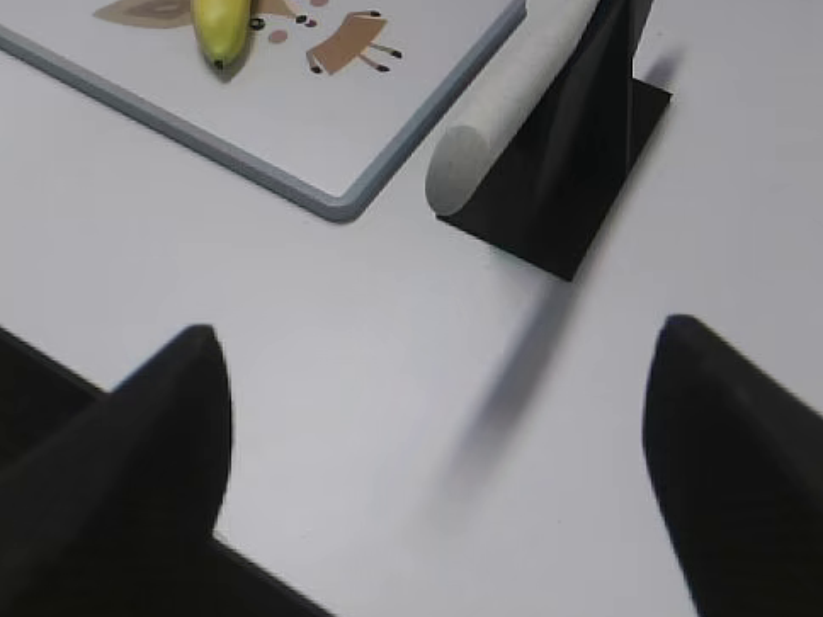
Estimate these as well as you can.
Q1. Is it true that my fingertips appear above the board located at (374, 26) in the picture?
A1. no

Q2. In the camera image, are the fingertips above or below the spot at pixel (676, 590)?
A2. above

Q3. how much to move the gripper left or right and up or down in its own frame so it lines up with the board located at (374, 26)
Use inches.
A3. left: 1.4 in / down: 1.5 in

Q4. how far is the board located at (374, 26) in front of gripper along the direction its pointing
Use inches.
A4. approximately 16.6 in

